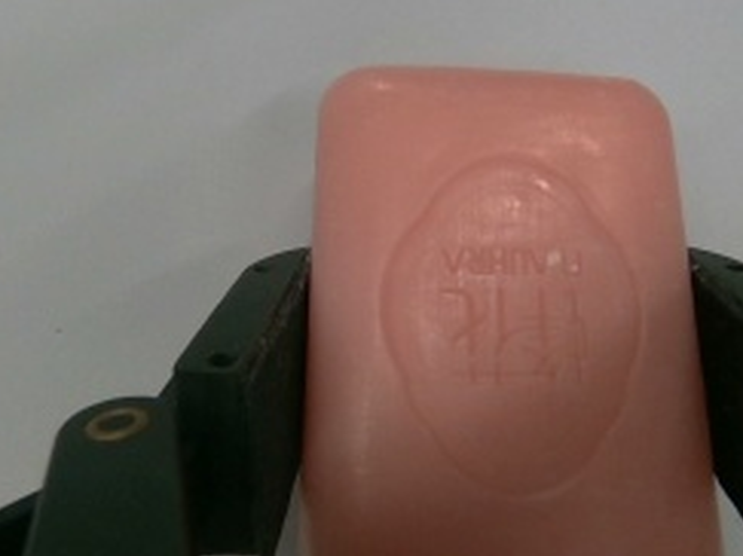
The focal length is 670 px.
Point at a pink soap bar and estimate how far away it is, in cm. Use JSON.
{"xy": [509, 490], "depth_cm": 7.7}
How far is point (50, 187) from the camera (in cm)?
11.6
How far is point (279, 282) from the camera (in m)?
0.09
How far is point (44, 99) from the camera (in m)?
0.12
